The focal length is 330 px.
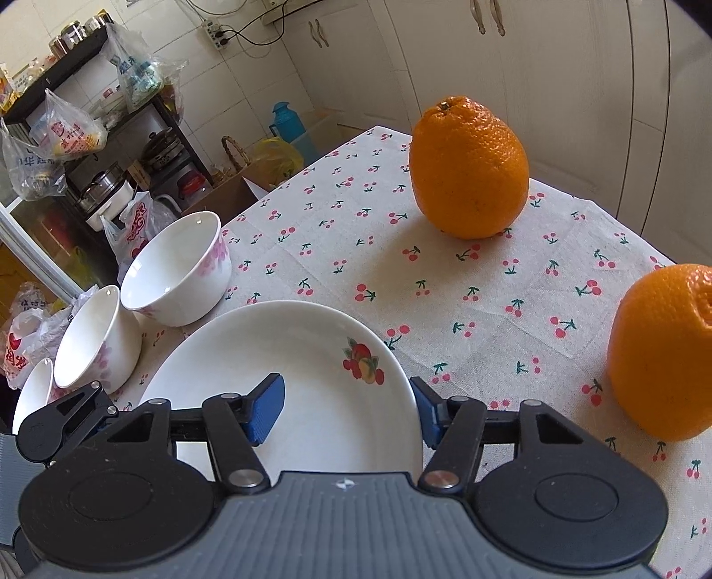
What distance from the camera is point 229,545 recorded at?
0.128 ft

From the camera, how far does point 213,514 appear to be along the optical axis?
4.6cm

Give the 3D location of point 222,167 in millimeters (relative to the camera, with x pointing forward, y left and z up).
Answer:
(1539, 633, 715)

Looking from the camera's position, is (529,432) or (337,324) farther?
(337,324)

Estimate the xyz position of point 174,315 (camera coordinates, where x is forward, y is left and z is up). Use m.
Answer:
(0.234, 0.132, -0.008)

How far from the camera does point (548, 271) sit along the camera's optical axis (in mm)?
178

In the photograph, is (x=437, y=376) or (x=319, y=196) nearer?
(x=437, y=376)

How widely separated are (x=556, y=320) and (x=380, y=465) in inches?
4.91

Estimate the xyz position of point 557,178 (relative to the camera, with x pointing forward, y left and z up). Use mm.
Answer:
(746, -600, 357)

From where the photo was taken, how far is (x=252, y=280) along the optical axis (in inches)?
10.59

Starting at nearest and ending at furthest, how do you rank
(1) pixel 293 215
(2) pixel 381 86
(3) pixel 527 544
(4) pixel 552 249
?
1. (3) pixel 527 544
2. (4) pixel 552 249
3. (1) pixel 293 215
4. (2) pixel 381 86

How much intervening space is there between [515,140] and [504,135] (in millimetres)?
13

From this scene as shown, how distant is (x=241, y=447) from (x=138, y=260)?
27.4cm

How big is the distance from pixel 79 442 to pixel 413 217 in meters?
0.292

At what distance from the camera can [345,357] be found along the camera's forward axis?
159 mm

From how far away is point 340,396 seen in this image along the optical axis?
0.157 metres

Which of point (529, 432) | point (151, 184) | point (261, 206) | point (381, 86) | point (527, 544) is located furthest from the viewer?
point (151, 184)

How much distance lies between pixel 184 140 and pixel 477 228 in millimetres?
1319

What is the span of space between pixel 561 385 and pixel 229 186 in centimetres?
105.7

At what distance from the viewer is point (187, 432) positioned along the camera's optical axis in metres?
0.085

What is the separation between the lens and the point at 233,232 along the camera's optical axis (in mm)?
328

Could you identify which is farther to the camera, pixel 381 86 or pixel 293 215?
pixel 381 86

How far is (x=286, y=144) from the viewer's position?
3.733 feet
